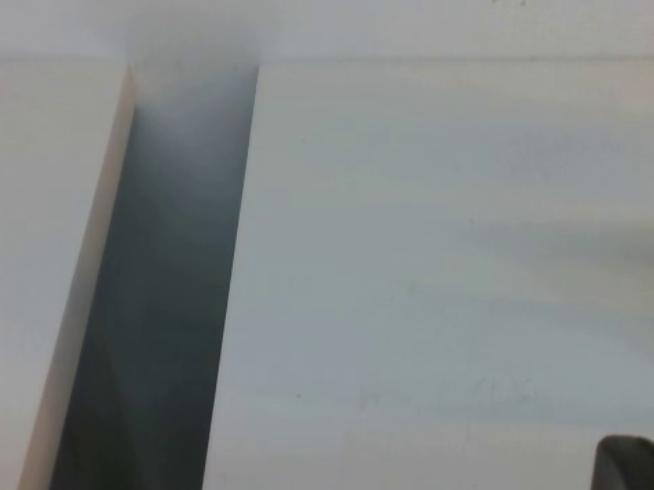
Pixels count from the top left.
- camera to the surface at (x=406, y=266) distance pls
A: 435 mm
B: 819 mm
- A: 435 mm
- Which is nearer in depth, the surface at (x=493, y=457) or the surface at (x=269, y=194)?
A: the surface at (x=269, y=194)
B: the surface at (x=493, y=457)
- B: the surface at (x=493, y=457)
- The surface at (x=406, y=266) is how far from the surface at (x=467, y=125)?
A: 129 mm
B: 190 mm
- A: 129 mm
- Please tell me the depth of the surface at (x=37, y=22) as seen from the camera.
A: 244 mm
B: 2406 mm
C: 1122 mm
D: 524 mm
- D: 524 mm
- Which is more close to camera, the surface at (x=284, y=394) or the surface at (x=198, y=58)?
A: the surface at (x=198, y=58)
B: the surface at (x=284, y=394)
- B: the surface at (x=284, y=394)
- What's the distance between the surface at (x=37, y=22) and the surface at (x=269, y=194)?
A: 125 mm
B: 418 mm
C: 187 mm
D: 279 mm
- C: 187 mm
